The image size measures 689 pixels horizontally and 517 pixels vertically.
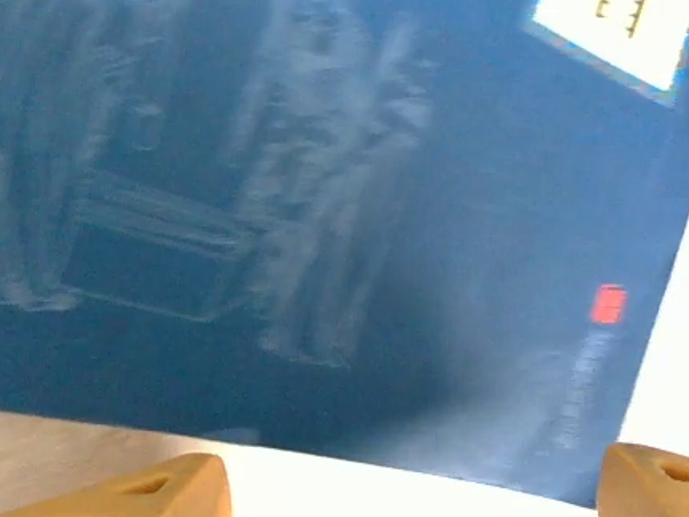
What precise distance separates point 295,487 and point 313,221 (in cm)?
5.2

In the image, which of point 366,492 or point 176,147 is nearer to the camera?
point 176,147

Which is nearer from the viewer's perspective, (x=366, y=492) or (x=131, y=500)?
(x=131, y=500)

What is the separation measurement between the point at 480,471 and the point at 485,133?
64 mm

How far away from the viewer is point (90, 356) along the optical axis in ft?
0.29

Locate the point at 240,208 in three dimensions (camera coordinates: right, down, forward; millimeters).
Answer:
(-15, -7, 92)

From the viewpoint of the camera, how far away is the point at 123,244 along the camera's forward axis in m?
0.09

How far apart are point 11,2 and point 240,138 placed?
0.03 m

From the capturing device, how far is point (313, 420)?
0.10 metres

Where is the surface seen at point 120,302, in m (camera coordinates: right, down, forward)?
(-0.031, 0.006, 0.089)

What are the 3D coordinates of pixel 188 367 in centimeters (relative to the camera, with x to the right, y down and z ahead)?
(-2.3, 1.6, 9.4)

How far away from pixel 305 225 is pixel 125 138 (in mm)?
28

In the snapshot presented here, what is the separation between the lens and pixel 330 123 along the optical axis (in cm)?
9.4

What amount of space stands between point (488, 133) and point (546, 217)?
0.068ft

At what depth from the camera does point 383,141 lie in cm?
9.8

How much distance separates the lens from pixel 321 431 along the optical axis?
10.4cm

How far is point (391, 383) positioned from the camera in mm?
107

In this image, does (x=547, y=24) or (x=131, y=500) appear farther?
(x=547, y=24)

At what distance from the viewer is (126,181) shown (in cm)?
8.5

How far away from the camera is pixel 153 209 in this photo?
0.09 meters

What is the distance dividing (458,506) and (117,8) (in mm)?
115
